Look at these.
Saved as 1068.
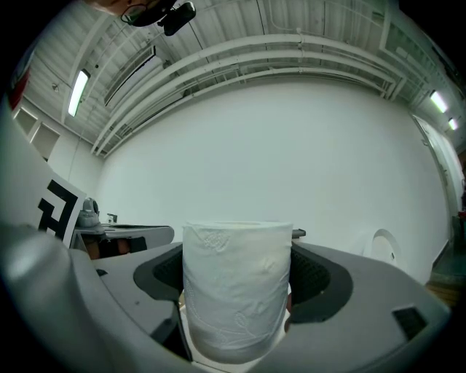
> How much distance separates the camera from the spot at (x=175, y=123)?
~1.141 metres
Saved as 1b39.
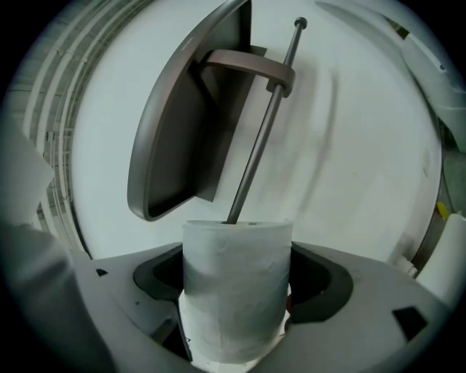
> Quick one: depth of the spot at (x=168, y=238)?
~0.189 metres
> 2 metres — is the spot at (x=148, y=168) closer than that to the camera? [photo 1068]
yes
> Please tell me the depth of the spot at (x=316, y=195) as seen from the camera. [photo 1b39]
~0.141 metres
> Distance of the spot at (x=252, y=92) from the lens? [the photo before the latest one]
~0.944 metres
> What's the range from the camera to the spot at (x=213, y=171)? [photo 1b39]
~0.150 metres
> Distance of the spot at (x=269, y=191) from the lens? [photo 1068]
~0.610 metres
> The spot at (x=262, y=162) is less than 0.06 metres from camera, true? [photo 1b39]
no
